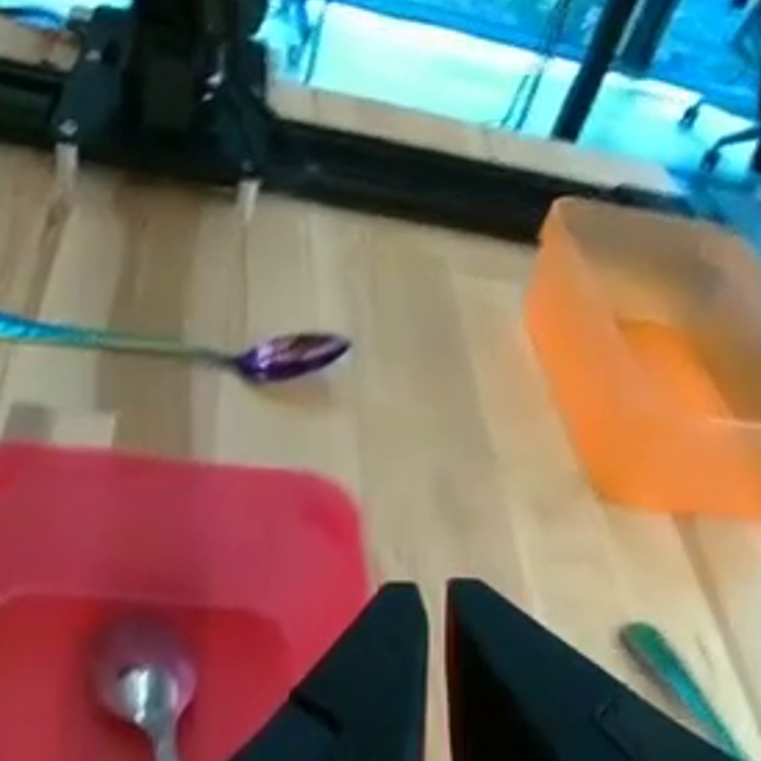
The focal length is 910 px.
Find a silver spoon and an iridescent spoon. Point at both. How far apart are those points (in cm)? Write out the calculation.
Silver spoon: pixel (145, 676), depth ≈ 30.1 cm
Iridescent spoon: pixel (287, 356), depth ≈ 43.4 cm
Offset in the image plane ≈ 12.8 cm
Depth offset = 43.4 − 30.1 = 13.3 cm
Straight-line distance = √(offset in the image plane² + depth offset²) = √(12.8² + 13.3²) = 18.5 cm
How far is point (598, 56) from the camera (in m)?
2.410
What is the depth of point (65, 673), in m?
0.302
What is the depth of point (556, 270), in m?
0.493
